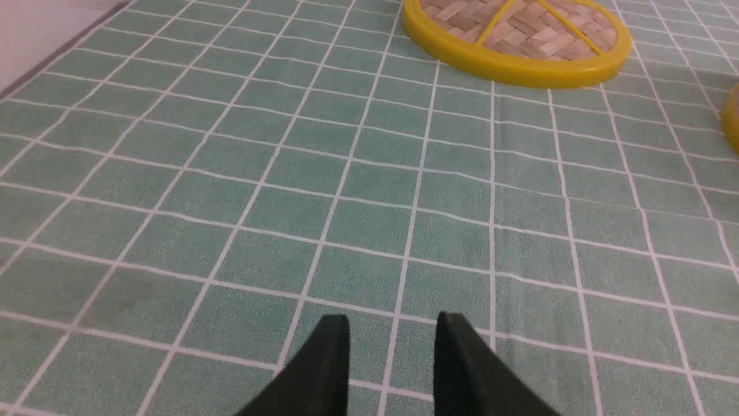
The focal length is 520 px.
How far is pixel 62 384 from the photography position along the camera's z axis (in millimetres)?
217

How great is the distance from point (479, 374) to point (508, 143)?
30.8 centimetres

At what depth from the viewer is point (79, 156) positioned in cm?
31.8

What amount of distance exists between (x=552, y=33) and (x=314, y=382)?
0.451 meters

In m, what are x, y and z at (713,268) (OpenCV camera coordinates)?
(0.200, 0.032, 0.306)

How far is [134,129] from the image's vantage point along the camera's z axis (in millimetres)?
341

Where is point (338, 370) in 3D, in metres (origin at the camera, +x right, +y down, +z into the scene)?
(-0.006, 0.029, 0.096)

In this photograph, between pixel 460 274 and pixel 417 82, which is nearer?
pixel 460 274

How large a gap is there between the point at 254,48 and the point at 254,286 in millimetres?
250

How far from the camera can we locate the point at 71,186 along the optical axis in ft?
0.979

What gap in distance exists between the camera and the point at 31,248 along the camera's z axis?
0.869ft

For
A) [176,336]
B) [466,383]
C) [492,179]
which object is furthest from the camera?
[492,179]

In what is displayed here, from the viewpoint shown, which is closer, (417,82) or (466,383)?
(466,383)

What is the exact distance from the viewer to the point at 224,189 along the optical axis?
0.310m

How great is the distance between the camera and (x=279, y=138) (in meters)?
0.351

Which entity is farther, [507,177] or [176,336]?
[507,177]

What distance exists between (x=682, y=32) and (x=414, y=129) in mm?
379

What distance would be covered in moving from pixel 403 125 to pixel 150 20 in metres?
0.247

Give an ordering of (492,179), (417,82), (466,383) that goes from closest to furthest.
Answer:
1. (466,383)
2. (492,179)
3. (417,82)

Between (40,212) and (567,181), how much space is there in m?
0.319

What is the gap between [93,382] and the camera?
0.218m

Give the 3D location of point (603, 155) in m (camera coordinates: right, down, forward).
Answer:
(0.167, -0.042, 0.378)

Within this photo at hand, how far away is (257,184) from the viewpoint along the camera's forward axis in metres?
0.316
